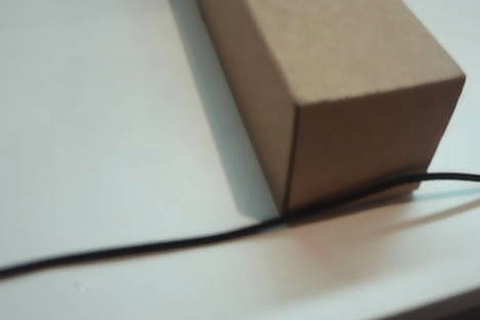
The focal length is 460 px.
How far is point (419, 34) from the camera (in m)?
0.18
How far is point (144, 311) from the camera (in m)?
0.17
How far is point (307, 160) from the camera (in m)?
0.18
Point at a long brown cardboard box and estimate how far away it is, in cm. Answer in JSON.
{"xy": [346, 90], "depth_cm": 16.0}
